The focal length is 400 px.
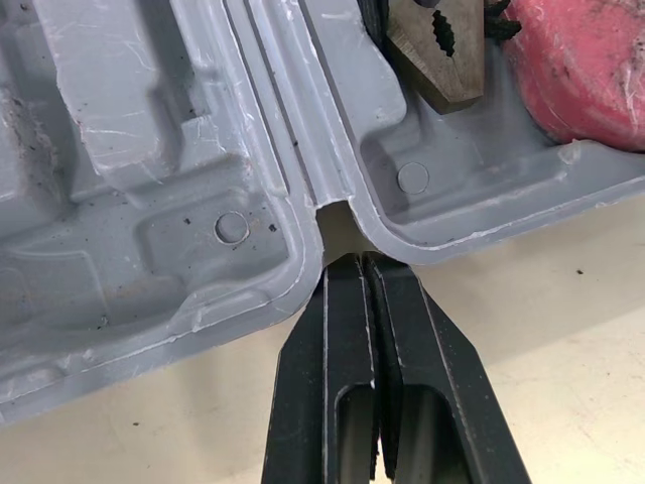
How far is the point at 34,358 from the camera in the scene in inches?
3.19

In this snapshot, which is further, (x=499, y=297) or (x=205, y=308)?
(x=499, y=297)

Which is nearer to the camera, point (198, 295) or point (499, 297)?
point (198, 295)

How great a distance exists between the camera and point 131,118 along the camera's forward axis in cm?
8.3

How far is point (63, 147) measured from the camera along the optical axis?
0.295ft

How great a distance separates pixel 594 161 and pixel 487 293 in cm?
3.9

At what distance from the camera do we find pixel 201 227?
0.098 meters

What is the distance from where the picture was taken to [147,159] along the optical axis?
0.083 meters

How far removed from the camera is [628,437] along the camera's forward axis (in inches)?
4.15

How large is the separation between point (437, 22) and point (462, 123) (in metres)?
0.025

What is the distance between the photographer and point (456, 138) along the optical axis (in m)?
0.101

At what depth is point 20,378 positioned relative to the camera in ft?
0.255

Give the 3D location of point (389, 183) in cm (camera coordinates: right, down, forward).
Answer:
(1.6, -1.5, 9.9)

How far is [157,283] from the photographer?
0.097 metres

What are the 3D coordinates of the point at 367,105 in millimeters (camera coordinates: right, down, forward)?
(10, -30, 87)

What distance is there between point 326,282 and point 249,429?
0.148ft

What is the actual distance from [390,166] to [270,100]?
34 mm

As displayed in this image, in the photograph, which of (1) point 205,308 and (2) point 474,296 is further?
(2) point 474,296

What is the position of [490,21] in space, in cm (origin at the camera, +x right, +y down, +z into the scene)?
(4.0, -5.3, 9.4)

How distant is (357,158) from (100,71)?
0.189 ft
